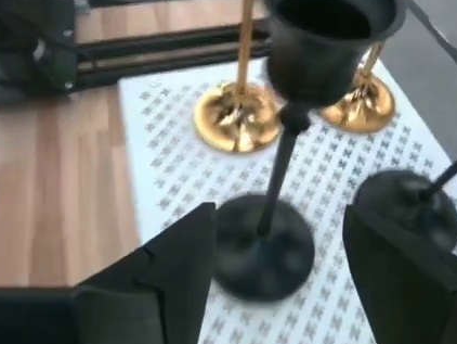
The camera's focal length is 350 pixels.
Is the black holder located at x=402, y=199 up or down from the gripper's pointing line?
down

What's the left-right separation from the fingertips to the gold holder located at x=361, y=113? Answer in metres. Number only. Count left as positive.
-0.076

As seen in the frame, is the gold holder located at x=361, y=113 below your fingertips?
no

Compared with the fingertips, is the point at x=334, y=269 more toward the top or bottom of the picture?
bottom

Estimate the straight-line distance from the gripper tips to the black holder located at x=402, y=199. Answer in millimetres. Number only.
139

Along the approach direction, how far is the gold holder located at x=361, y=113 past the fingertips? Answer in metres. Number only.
0.169

